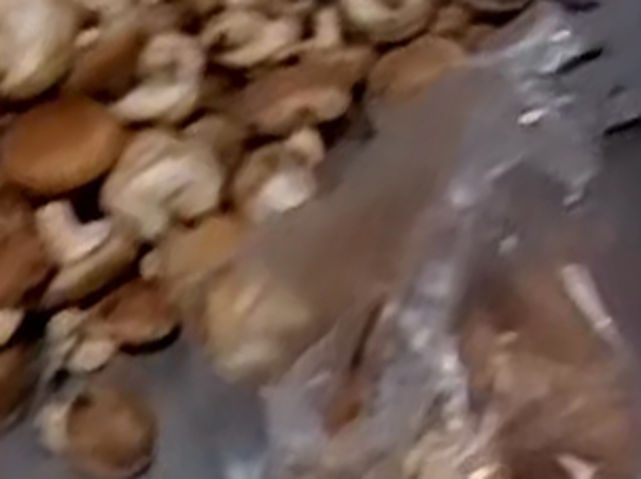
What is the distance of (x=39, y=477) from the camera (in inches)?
25.01

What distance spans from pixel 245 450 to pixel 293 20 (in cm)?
23.1

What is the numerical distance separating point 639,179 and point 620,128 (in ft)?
0.10

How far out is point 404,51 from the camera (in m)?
0.78

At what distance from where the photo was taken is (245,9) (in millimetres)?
749

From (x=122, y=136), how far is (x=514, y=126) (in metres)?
0.20

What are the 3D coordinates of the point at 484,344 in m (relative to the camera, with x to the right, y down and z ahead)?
(0.060, 0.038, 0.578)

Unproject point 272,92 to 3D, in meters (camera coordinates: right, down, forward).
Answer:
(-0.023, -0.070, 0.748)

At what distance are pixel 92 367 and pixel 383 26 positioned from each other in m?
0.23

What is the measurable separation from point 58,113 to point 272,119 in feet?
0.36

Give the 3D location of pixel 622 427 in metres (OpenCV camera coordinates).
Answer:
(0.115, 0.071, 0.603)

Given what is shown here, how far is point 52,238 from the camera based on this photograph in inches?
26.82

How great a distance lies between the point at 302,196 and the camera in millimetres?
726

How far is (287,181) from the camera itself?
72.0 centimetres

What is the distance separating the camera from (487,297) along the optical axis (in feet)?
1.99

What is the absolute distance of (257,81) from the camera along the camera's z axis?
2.491ft

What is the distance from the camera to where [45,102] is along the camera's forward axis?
2.291ft

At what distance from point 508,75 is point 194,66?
0.725 feet
